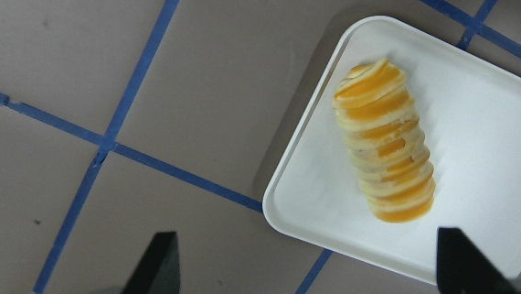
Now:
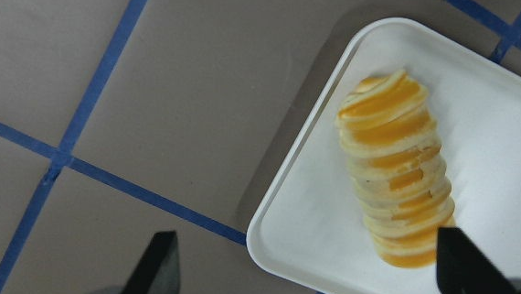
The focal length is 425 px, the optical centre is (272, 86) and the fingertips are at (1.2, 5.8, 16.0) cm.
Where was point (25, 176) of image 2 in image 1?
[77, 160]
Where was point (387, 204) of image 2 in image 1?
[377, 168]
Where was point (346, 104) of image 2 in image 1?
[340, 88]
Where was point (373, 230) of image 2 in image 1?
[367, 191]
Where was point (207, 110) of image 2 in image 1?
[226, 99]
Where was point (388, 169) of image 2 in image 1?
[376, 139]
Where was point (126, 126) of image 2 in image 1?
[160, 115]
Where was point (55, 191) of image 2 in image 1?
[102, 173]
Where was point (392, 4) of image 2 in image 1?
[374, 4]
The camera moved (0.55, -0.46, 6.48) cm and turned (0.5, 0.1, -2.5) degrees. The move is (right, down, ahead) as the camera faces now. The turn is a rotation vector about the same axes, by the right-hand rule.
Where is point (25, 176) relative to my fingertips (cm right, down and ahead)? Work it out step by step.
Match in image 1: (77, 160)
Lens distortion: small
Without the rotation = (77, 160) rotated by (-0.5, -0.1, 2.5) degrees = (73, 155)
Shift in x = 73 - 25 = 48 px
Pixels from centre = 73 - 272 = -199 px
Depth = (focal length * move right - pixels from centre * move ahead) / shift = (425 * 0.55 - (-199) * 6.48) / 48 = (233.75 - (-1289.52)) / 48 = 1523.27 / 48 = 31.7 cm
Right of the camera = (x - centre x) * depth / focal length = (25 - 272) * 31.7 / 425 = -18.4 cm
Down from the camera = (y - centre y) * depth / focal length = (176 - 86) * 31.7 / 425 = 6.7 cm
Offset = (right, down, depth) - fingertips = (-18.4, 6.7, 31.7) - (1.2, 5.8, 16.0) = (-19.6, 0.9, 15.7) cm
Is that point where the fingertips would close? no
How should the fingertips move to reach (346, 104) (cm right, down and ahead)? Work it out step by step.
Match in image 1: (340, 88)
Lens distortion: small
Without the rotation = (340, 88) rotated by (-0.5, -0.1, 2.5) degrees = (339, 95)
Shift in y = 95 - 104 = -9 px, too small to triangulate
Depth by eye ~ 28.1 cm
Right of the camera = (x - centre x) * depth / focal length = (346 - 272) * 28.1 / 425 = 4.9 cm
Down from the camera = (y - centre y) * depth / focal length = (104 - 86) * 28.1 / 425 = 1.2 cm
Offset = (right, down, depth) - fingertips = (4.9, 1.2, 28.1) - (1.2, 5.8, 16.0) = (3.7, -4.6, 12.1) cm
Is that point where the fingertips would close? no
